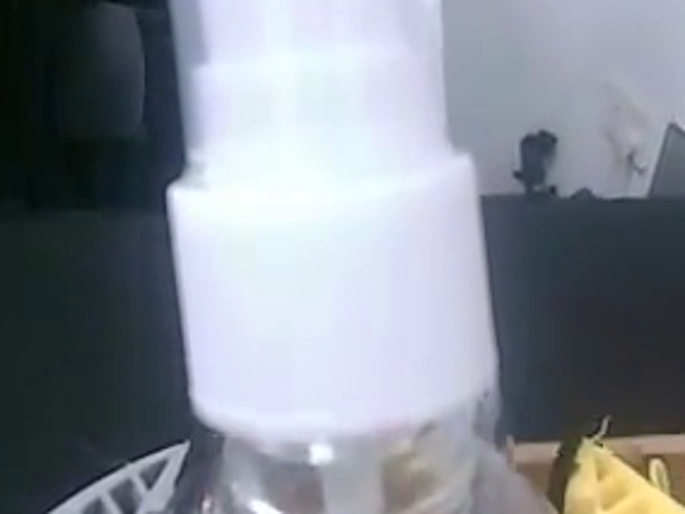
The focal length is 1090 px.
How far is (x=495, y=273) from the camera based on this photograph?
370 millimetres

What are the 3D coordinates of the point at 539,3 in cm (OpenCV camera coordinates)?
(30.3, -39.1, 169.9)

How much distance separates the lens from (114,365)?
12.08 inches

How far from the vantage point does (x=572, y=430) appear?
30.1 centimetres

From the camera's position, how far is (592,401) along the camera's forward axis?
12.36 inches

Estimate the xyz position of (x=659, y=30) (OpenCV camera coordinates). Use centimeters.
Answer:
(41.1, -29.3, 142.6)

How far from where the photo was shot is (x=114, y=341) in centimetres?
31.8

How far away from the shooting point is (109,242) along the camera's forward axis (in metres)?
0.366

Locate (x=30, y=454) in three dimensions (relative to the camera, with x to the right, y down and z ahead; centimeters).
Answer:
(-7.7, 4.9, 27.2)

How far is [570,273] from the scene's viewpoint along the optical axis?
1.233 feet

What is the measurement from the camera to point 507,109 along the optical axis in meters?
1.787

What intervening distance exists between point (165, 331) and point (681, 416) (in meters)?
0.151

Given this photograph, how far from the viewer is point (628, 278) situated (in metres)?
0.376
